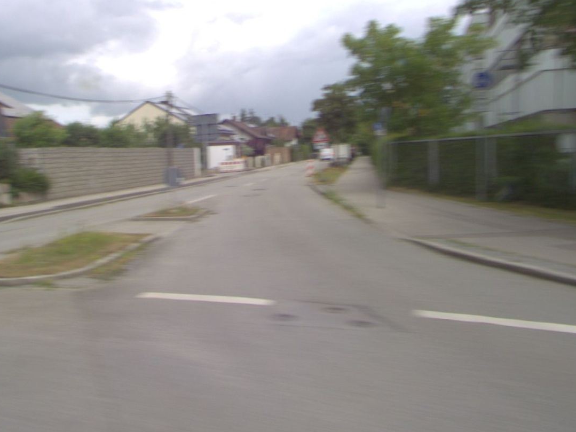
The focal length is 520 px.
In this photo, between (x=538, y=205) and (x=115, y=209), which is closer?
(x=538, y=205)

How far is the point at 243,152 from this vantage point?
60.1 meters

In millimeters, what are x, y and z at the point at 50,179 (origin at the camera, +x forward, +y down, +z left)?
(20267, -1405, 9664)

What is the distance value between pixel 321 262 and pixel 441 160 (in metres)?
10.6

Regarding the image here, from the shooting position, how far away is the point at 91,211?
17315 mm

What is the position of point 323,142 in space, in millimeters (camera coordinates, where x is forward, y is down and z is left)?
(28148, -3729, -1796)

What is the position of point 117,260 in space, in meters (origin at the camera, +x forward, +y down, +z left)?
(8.15, 0.70, 2.74)

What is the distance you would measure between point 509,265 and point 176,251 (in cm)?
514

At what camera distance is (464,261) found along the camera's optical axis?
8.24 m

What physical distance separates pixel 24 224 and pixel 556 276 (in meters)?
12.6

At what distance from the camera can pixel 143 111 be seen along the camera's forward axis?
60.0 m

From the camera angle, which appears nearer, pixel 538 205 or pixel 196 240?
pixel 196 240

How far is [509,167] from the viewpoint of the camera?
1429 cm

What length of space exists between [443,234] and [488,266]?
286 cm

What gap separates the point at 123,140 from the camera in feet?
93.4

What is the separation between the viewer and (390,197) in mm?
18020

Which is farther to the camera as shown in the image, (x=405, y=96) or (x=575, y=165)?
(x=405, y=96)

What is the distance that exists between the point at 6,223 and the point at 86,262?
7941 millimetres

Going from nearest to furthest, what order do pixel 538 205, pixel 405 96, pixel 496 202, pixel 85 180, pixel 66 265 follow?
pixel 66 265 < pixel 538 205 < pixel 496 202 < pixel 405 96 < pixel 85 180

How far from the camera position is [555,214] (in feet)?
39.5

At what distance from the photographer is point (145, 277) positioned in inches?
277

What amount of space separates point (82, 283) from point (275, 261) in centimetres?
286

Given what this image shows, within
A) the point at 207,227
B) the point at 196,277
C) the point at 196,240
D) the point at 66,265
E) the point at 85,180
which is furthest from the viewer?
the point at 85,180
